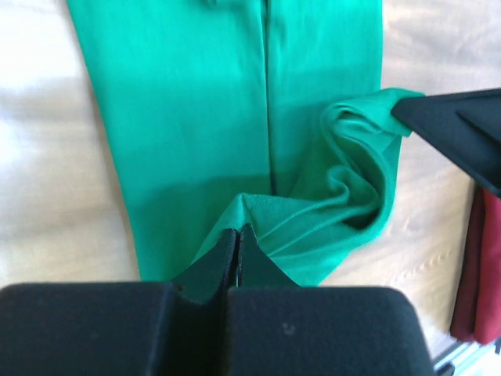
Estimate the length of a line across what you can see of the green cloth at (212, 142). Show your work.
Physical span ≈ 20.0 cm
Opposite edges: (109, 142), (399, 142)
Span in the image = 399 - 109 = 290 px
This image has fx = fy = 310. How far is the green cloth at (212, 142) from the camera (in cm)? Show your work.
Distance = focal length × physical span / span in the image = 310 × 20.0 / 290 = 21.4 cm
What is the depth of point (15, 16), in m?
0.142
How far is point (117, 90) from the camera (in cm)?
16.8
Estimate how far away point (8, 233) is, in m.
0.157
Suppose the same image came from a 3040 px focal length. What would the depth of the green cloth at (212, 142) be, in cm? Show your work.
Distance = focal length × physical span / span in the image = 3040 × 20.0 / 290 = 209.7 cm
